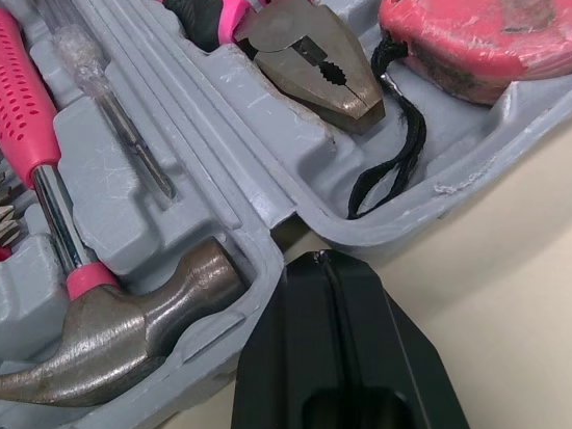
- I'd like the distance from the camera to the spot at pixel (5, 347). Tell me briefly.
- The camera is 104 millimeters from the spot at pixel (5, 347).
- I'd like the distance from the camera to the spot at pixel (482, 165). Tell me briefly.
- The camera is 87 millimeters from the spot at pixel (482, 165).
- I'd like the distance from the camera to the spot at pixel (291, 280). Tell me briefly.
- The camera is 82 millimeters from the spot at pixel (291, 280).
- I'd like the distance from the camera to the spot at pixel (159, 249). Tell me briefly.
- The camera is 107 millimeters from the spot at pixel (159, 249).
